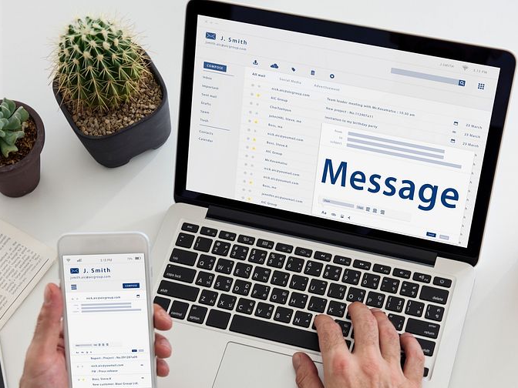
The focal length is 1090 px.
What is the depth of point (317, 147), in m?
0.989
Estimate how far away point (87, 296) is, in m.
0.932
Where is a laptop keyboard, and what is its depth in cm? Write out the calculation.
Position in the image: (293, 289)
Edge pixels: (163, 273), (445, 308)
Size in the image = sqrt((445 - 163)^2 + (308 - 273)^2) = 284 px
Physical size: about 26.2 cm
Distance = focal length * physical size / size in the image = 1090 * 26.2 / 284 = 100.6 cm
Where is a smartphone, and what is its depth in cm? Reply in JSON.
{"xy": [107, 318], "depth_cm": 93.5}
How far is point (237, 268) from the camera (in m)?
1.017
